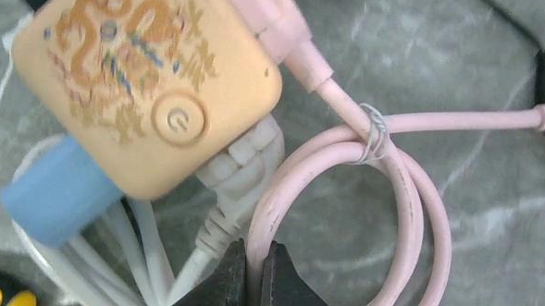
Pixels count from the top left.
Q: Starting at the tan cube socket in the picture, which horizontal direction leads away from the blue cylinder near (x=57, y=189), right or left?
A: right
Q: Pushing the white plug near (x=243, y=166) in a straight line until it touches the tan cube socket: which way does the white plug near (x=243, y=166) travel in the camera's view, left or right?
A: left
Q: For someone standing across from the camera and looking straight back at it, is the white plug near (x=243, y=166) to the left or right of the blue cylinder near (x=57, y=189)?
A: left
